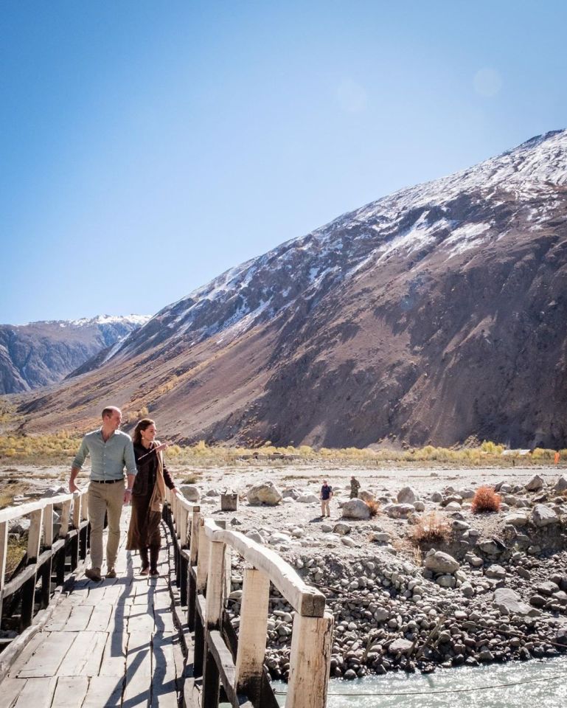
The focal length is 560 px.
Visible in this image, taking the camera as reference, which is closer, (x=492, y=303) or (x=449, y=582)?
(x=449, y=582)

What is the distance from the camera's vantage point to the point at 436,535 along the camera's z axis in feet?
39.6

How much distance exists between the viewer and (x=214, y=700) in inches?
120

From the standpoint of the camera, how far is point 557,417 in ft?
152

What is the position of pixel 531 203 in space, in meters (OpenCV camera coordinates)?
(30.50, -18.51, 68.38)

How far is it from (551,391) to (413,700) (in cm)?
4642

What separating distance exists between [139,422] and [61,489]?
31.9ft

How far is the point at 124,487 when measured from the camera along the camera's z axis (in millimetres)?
6422

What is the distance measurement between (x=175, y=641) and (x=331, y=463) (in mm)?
34789

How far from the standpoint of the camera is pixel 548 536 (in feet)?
40.1

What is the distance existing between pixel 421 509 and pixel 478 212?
217 feet

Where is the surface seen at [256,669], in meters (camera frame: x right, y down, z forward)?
(-0.11, 1.36, 2.40)

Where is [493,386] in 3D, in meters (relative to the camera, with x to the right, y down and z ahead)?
(19.30, 2.95, 51.16)

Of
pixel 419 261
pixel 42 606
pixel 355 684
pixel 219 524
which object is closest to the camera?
pixel 219 524

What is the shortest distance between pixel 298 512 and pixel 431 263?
56867 mm

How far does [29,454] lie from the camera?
49344 millimetres

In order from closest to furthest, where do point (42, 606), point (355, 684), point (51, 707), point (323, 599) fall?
point (323, 599)
point (51, 707)
point (42, 606)
point (355, 684)

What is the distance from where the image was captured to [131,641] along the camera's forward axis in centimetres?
466

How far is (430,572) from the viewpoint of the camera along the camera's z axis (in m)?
10.6

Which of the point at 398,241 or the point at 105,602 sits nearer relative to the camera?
the point at 105,602

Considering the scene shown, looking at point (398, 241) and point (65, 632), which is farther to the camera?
point (398, 241)

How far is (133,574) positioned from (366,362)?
172 ft

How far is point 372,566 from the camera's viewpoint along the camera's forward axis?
33.4 ft
